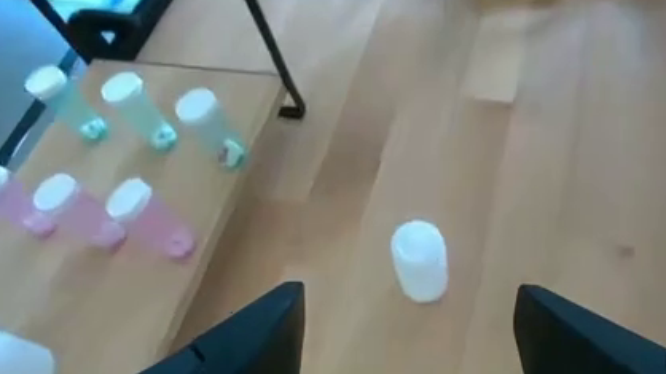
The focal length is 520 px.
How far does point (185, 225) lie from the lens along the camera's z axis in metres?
0.363

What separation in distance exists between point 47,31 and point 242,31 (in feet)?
6.692

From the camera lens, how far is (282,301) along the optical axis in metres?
0.094

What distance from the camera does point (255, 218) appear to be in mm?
411

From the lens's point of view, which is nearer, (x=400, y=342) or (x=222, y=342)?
(x=222, y=342)

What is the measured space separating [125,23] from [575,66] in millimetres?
434

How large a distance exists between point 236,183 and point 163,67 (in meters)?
0.153

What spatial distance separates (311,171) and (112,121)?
169 millimetres

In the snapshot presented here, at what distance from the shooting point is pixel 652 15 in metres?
0.438

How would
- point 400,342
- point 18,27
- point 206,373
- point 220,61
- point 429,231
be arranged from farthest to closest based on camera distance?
point 18,27
point 220,61
point 400,342
point 429,231
point 206,373

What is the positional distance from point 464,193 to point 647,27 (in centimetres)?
22.7

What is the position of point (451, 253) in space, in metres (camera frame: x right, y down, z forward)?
(0.084, 0.047, 0.357)

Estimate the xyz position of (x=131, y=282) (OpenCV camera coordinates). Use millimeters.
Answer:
(-135, 64, 349)

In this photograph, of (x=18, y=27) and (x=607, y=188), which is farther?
(x=18, y=27)

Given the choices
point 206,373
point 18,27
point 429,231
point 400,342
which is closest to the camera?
point 206,373

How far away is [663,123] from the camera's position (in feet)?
1.235

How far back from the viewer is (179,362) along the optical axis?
0.233 feet

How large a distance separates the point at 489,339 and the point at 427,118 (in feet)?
0.625

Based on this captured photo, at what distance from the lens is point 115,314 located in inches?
13.34

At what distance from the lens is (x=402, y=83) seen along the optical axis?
45.6cm

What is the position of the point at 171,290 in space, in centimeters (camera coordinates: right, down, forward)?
(-10.5, 6.8, 34.0)

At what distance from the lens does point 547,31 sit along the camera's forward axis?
0.454 metres

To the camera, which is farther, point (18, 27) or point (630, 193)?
point (18, 27)
